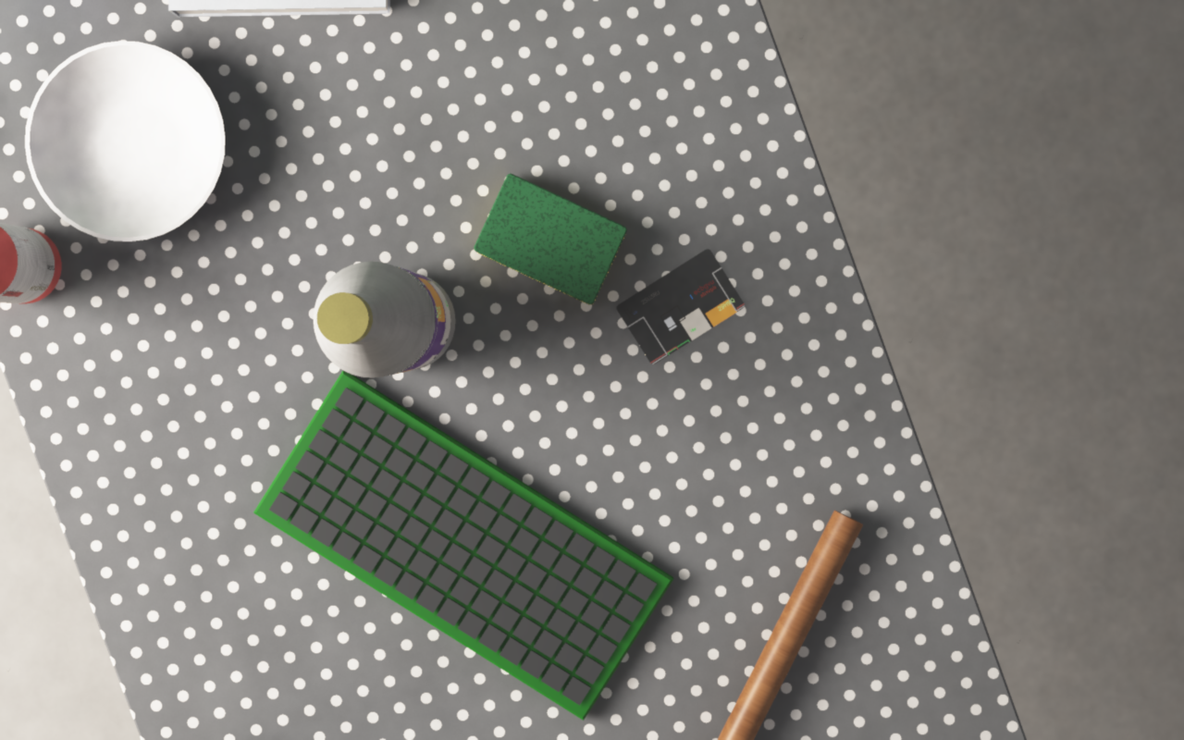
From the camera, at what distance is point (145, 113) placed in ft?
3.83

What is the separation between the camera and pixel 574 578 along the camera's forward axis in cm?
116.7

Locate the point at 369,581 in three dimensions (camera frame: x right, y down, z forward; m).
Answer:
(-0.171, 0.163, 1.167)

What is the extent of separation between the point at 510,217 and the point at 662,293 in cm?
13.2

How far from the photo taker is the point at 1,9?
1170 mm

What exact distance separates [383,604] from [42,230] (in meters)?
0.39

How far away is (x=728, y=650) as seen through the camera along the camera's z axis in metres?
1.18

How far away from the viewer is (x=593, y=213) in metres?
1.15

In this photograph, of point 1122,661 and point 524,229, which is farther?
point 1122,661

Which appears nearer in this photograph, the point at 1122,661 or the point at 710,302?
the point at 710,302

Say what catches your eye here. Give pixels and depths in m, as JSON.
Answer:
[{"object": "bottle", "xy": [382, 320], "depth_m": 0.929}, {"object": "sponge", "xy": [549, 239], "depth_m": 1.149}]

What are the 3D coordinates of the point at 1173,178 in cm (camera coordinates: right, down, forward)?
(70.6, -23.2, 184.2)

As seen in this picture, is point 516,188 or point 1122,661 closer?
point 516,188

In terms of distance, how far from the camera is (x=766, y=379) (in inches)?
46.34

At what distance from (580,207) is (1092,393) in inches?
37.30

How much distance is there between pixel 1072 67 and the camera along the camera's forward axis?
183.8 cm

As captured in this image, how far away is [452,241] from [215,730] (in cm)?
42.4

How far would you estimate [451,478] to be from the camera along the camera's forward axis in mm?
1162
